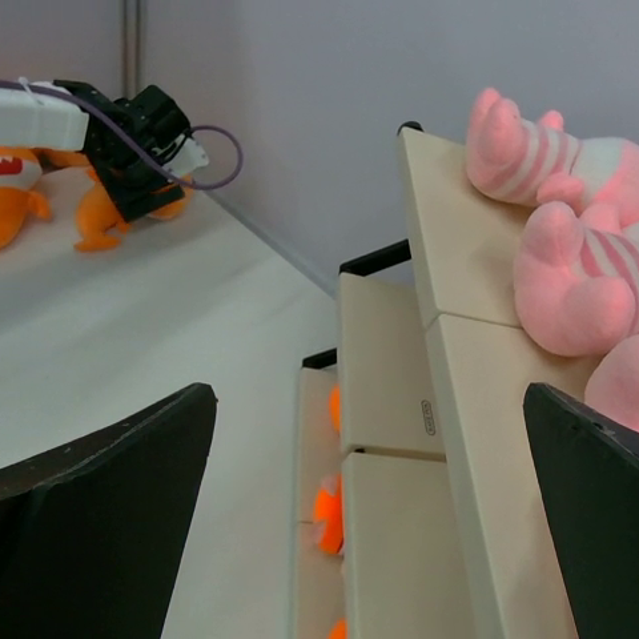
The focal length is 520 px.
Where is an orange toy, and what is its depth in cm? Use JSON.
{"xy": [330, 502], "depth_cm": 58.7}
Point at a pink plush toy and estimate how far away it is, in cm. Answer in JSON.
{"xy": [525, 163], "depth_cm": 40.0}
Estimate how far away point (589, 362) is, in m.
0.346
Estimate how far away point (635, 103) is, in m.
0.551
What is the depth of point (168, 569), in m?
0.117
